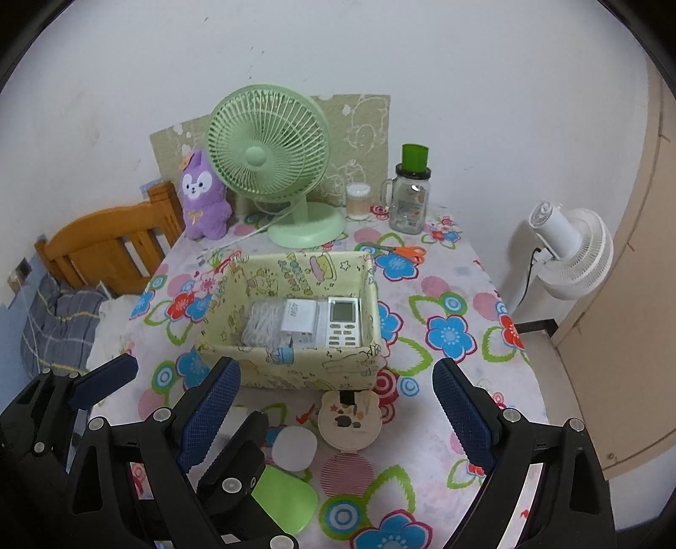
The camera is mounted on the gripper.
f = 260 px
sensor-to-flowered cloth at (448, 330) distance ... 36 cm
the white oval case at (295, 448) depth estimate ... 24 cm
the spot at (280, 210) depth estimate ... 64 cm
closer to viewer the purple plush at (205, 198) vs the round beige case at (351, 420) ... the round beige case
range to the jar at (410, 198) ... 47 cm
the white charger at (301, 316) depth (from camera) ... 35 cm
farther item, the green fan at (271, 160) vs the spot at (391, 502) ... the green fan at (271, 160)
